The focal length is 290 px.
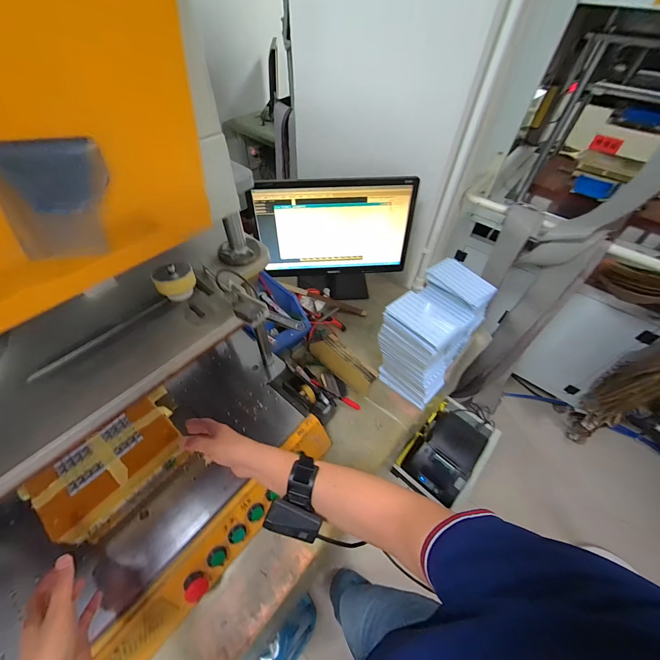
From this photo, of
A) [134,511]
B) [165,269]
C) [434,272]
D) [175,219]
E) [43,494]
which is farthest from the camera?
[434,272]

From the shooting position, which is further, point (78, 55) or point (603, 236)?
point (603, 236)

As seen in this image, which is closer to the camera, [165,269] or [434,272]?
[165,269]

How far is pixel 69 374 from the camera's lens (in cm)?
32.3

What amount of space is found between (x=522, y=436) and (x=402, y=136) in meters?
1.35

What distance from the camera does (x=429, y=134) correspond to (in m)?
0.77

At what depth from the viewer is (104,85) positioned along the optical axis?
17.8 centimetres

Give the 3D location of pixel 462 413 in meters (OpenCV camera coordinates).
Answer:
(0.407, 0.256, 0.901)

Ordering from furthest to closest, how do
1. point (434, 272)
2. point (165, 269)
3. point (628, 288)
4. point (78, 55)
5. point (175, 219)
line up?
point (628, 288) > point (434, 272) > point (165, 269) > point (175, 219) > point (78, 55)

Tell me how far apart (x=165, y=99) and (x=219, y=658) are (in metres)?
0.73

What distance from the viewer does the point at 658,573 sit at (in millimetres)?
936

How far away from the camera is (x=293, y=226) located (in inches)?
32.25

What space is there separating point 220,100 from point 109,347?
2253 millimetres

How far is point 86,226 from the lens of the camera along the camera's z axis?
195 mm

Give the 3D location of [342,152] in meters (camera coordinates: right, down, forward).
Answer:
(0.043, -0.617, 1.023)

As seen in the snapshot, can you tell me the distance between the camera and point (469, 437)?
2.646 feet

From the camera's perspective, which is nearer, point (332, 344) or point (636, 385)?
point (332, 344)

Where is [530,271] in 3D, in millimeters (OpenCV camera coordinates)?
(685, -198, 1006)

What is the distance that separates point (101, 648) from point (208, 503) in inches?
7.85

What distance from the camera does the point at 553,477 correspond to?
1162 mm

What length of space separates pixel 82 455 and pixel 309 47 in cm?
116.3

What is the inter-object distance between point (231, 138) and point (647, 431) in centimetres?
278.8

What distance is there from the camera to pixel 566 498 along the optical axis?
114.1 centimetres
